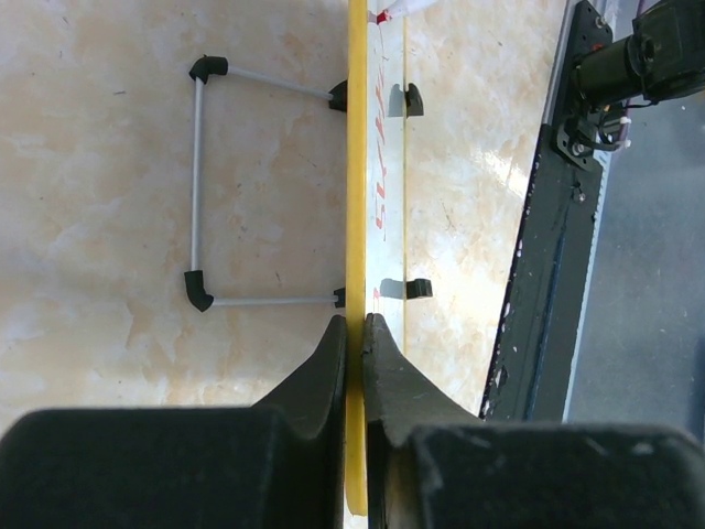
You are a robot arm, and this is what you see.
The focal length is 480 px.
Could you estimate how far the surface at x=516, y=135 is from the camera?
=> 48 cm
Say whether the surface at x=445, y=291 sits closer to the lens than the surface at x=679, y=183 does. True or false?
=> true
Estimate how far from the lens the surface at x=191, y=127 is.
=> 30 cm
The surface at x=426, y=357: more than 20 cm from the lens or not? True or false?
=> true
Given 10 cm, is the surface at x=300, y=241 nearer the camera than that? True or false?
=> false
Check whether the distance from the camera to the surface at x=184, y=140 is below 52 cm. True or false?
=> true
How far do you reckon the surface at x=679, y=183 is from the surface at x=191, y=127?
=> 70 cm
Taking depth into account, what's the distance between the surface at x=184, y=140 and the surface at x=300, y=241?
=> 10 cm
